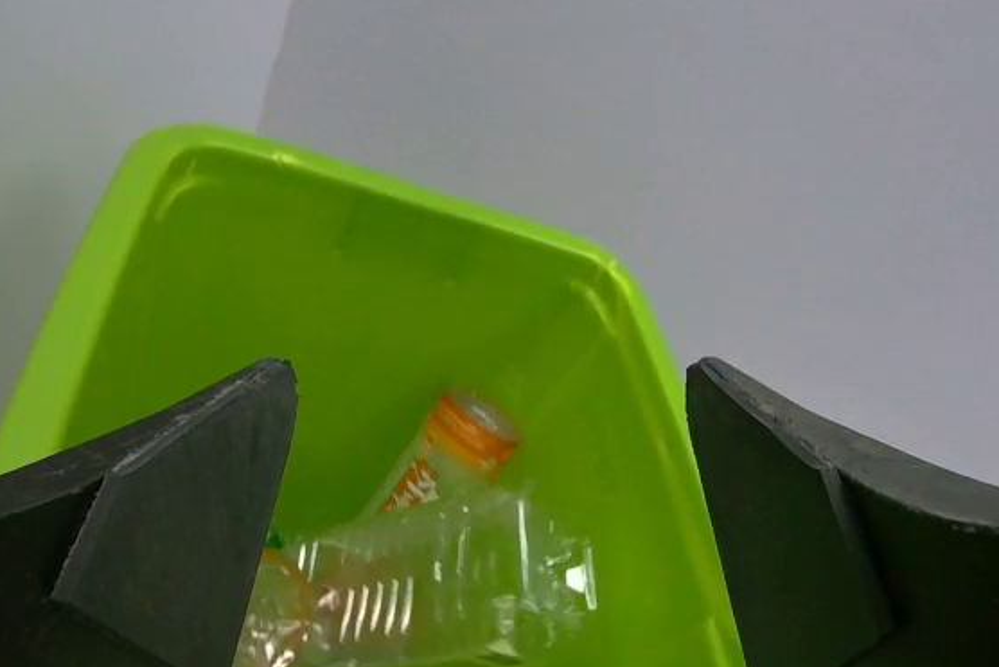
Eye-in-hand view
* **fingertip proximity the orange-capped bottle at (451,444) or the bin at (658,391):** The bin
